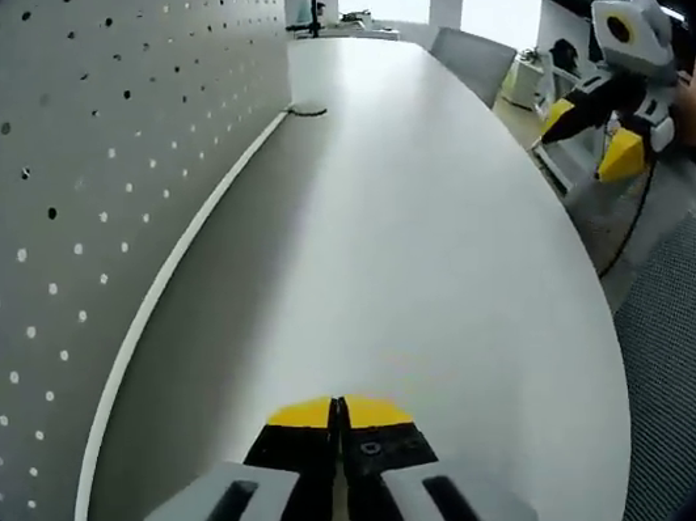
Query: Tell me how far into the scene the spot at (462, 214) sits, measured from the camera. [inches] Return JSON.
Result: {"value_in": 8.8}
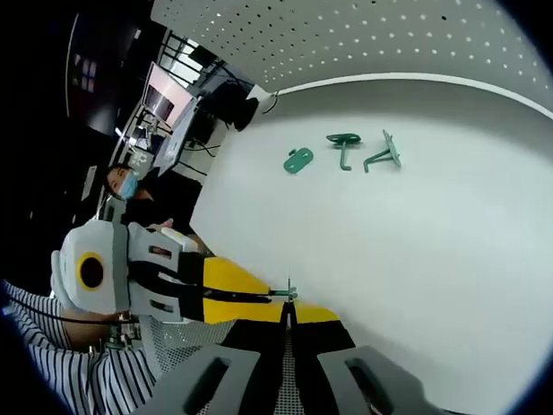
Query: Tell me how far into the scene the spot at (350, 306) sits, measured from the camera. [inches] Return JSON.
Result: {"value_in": 6.3}
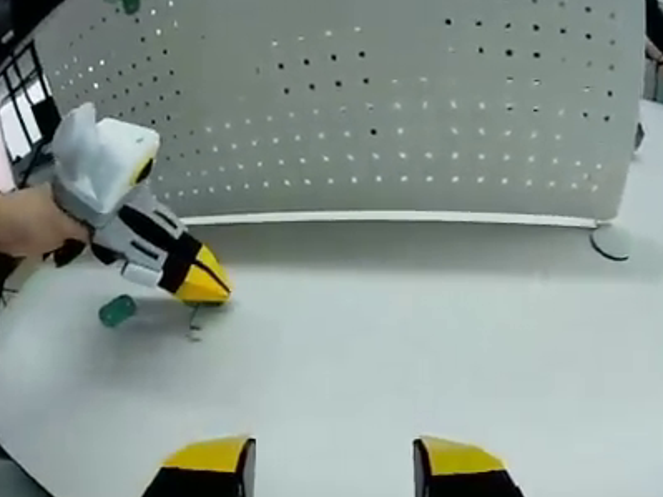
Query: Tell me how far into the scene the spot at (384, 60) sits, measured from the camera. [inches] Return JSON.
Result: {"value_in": 10.9}
